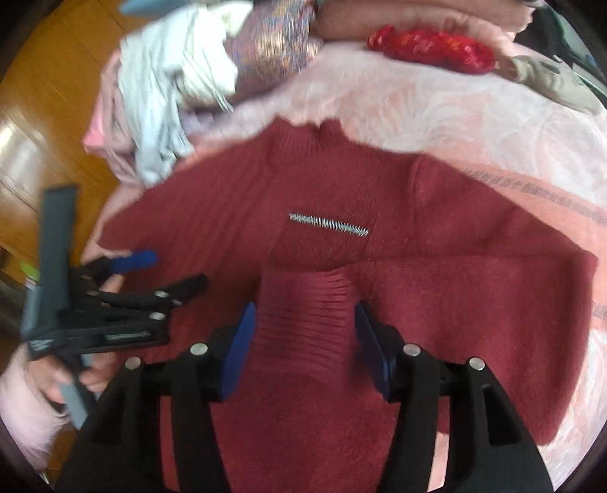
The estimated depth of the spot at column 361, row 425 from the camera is 131 millimetres.
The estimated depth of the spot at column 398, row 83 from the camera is 295 millimetres.
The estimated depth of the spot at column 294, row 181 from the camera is 258 millimetres.
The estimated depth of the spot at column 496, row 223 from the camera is 149 millimetres.
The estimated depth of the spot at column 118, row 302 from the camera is 119 millimetres.
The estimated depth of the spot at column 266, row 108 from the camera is 396 millimetres.
